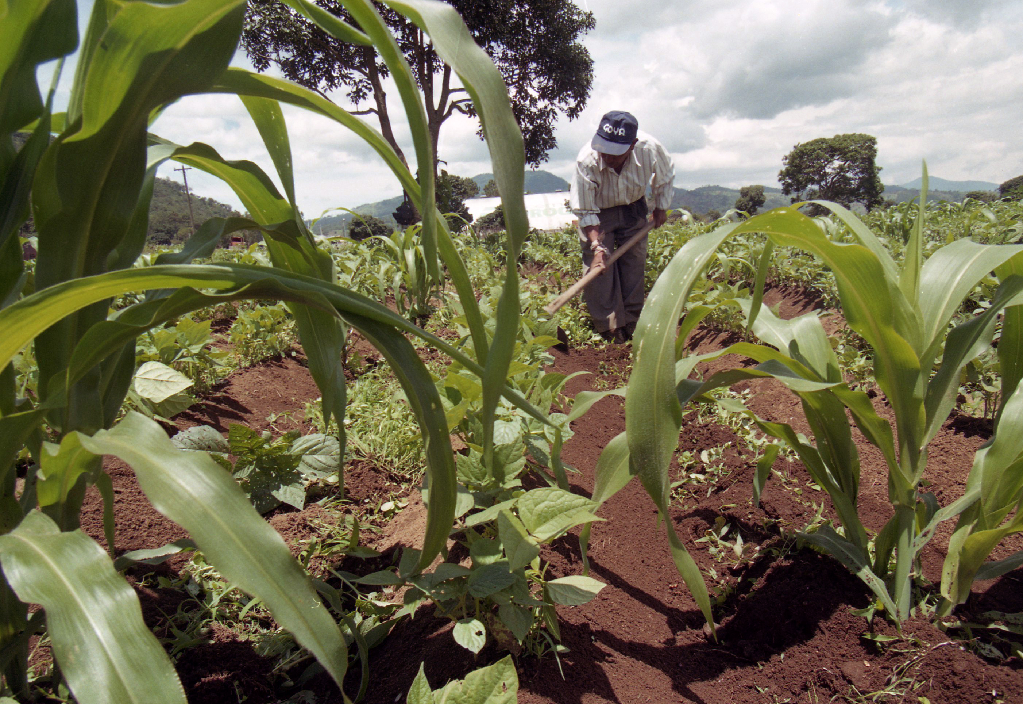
Any idea how wide the gray trousers is (meters)? Roughly is fine. Just the number.
0.4
With the gripper opened to 0.12 m, will the shirt sleeve at <662, 178> fit between the fingers? (yes/no)
No
